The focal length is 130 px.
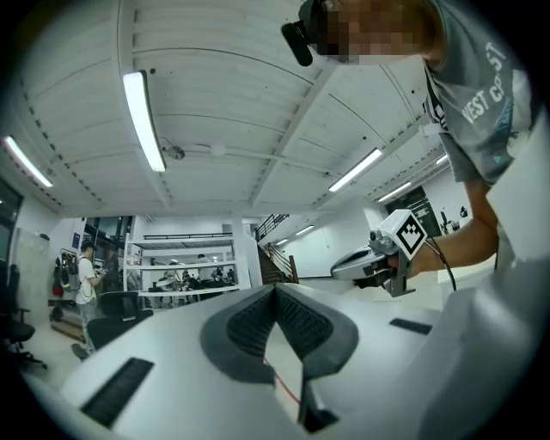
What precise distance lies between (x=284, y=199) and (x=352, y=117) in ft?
8.445

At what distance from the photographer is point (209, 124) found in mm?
1307

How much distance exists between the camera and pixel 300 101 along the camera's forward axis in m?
1.291

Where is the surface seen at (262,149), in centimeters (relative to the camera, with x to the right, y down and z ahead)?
(-21.0, -116.4, 196.9)

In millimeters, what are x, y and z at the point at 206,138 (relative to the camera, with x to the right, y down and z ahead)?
(-942, -1127, 1486)

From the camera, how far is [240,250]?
106.56 inches

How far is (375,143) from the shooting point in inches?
87.91

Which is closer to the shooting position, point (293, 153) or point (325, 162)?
point (293, 153)

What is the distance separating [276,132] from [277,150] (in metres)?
0.283

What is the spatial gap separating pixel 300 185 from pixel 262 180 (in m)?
1.150

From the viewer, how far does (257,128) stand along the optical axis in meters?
1.578

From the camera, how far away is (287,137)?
1703mm

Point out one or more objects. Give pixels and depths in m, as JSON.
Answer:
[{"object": "white ribbed ceiling", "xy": [241, 103], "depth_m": 1.196}]

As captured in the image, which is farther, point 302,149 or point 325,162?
point 325,162

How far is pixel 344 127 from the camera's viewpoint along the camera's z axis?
1.791 metres

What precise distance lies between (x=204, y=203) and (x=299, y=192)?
2490mm

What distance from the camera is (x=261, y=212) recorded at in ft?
11.558

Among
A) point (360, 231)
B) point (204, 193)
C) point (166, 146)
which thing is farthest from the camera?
point (360, 231)
